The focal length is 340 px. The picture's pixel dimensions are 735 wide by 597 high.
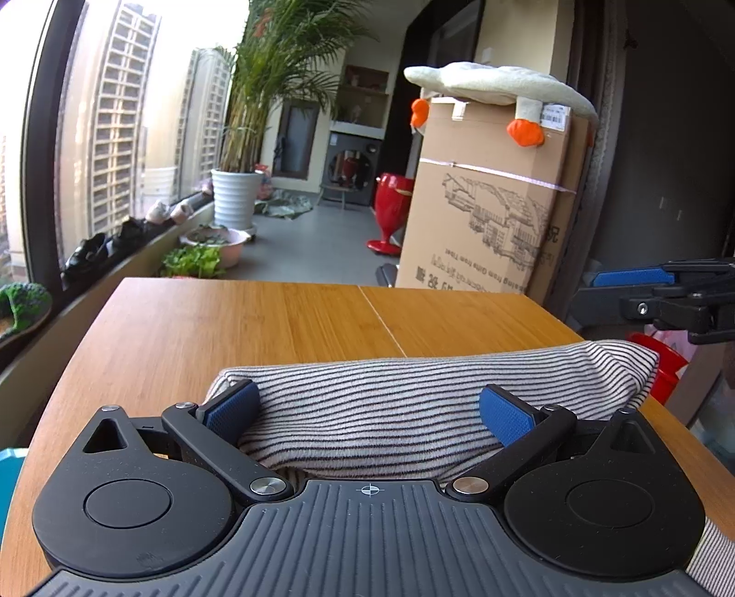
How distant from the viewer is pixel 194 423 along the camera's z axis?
0.081 metres

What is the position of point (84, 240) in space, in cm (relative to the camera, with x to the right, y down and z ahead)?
(-93.7, -20.7, 83.5)

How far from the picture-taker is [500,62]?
4.044 ft

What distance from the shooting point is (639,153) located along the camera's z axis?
1376 millimetres

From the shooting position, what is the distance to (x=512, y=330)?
0.373 meters

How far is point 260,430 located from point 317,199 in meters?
3.788

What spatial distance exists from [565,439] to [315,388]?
0.102m

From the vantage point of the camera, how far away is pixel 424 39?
3119 mm

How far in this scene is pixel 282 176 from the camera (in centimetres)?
372.0

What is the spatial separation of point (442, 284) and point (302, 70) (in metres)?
1.849

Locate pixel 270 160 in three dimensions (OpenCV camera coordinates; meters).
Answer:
(-1.129, -1.650, 3.610)

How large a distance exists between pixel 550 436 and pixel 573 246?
1431 mm

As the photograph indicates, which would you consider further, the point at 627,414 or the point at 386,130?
the point at 386,130

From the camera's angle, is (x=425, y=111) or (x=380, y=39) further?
(x=380, y=39)

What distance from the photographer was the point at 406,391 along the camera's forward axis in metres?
0.151

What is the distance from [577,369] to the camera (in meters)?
0.188

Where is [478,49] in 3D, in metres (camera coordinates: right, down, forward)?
(0.601, -1.393, 1.435)

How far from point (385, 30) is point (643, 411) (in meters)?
4.395

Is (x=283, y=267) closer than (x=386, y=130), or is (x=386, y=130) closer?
(x=283, y=267)

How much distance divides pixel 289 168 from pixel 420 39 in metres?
2.240

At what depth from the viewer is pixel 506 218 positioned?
0.794m

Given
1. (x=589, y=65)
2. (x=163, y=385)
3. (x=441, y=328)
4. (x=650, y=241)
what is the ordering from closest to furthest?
1. (x=163, y=385)
2. (x=441, y=328)
3. (x=589, y=65)
4. (x=650, y=241)

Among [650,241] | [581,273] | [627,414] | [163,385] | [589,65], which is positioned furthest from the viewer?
[650,241]
